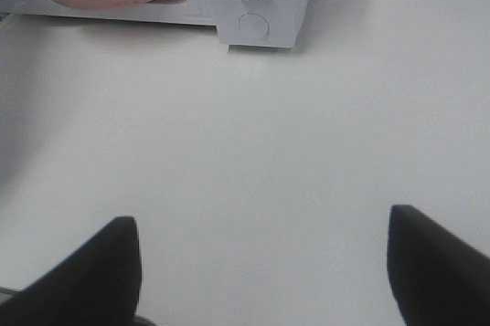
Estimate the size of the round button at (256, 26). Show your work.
Actual size ≈ 3.4 cm
Opposite edges: (239, 26), (269, 26)
Size in the image = 269 - 239 = 30 px
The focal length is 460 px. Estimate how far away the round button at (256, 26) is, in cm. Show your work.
Depth = focal length · actual size / size in the image = 460 · 3.4 / 30 = 52.1 cm
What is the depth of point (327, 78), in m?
0.519
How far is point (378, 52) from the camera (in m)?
0.541
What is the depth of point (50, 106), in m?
0.531
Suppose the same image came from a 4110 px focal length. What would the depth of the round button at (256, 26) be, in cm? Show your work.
Depth = focal length · actual size / size in the image = 4110 · 3.4 / 30 = 465.8 cm
